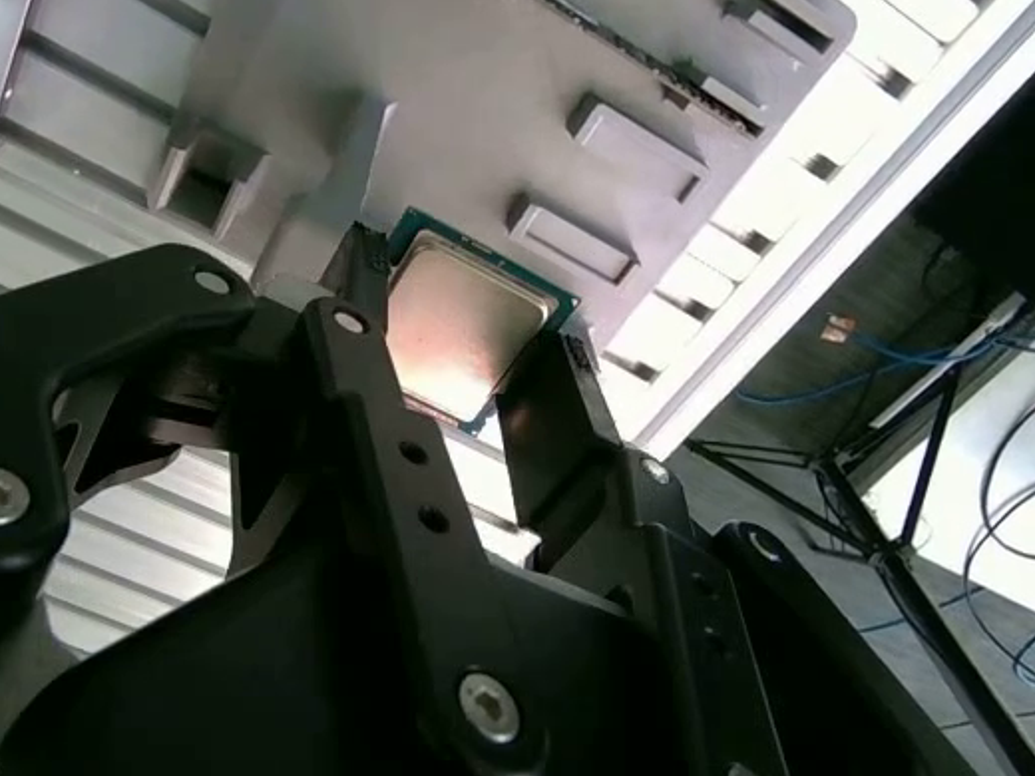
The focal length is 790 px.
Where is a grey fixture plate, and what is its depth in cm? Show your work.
Position in the image: (343, 8)
Edge pixels: (215, 14), (761, 150)
Size in the image = √((761 - 215)² + (150 - 14)²) = 563 px
Actual size ≈ 22.5 cm
Depth = focal length × actual size / size in the image = 790 × 22.5 / 563 = 31.6 cm
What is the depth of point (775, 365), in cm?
136.9
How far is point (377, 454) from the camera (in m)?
0.09
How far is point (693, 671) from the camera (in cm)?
7.8
